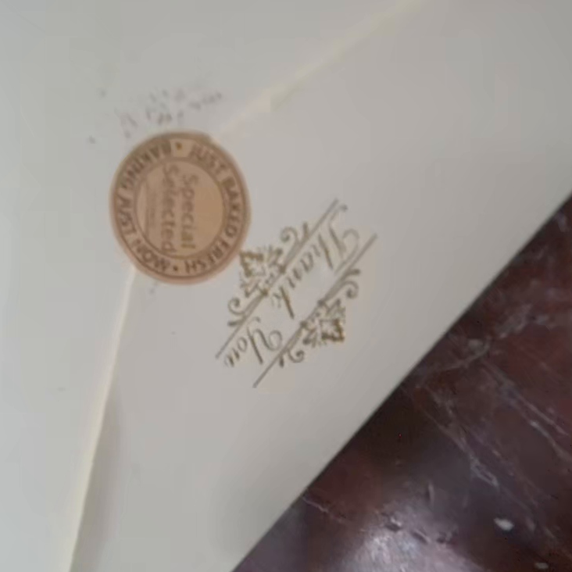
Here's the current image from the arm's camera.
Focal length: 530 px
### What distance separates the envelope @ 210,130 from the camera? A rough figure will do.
I'd say 4 inches.

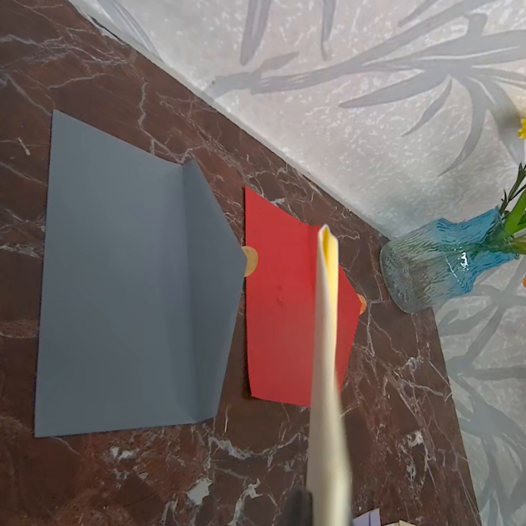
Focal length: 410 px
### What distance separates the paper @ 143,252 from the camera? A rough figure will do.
I'd say 13 inches.

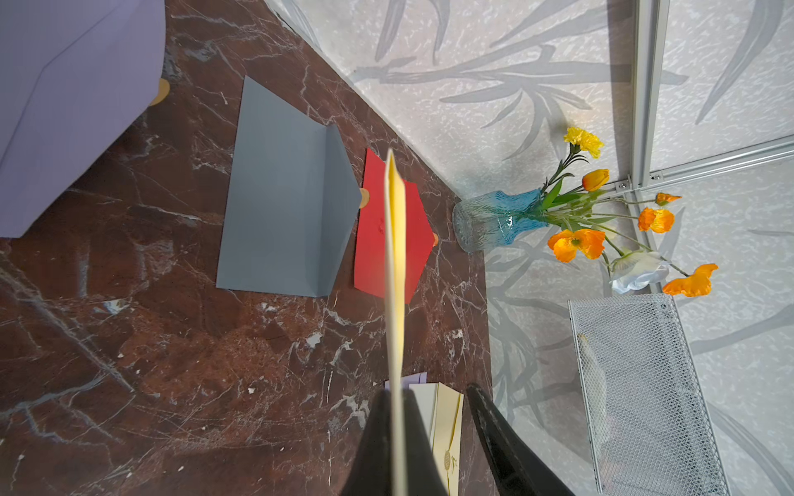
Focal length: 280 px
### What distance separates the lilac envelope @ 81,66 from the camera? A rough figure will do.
I'd say 8 inches.

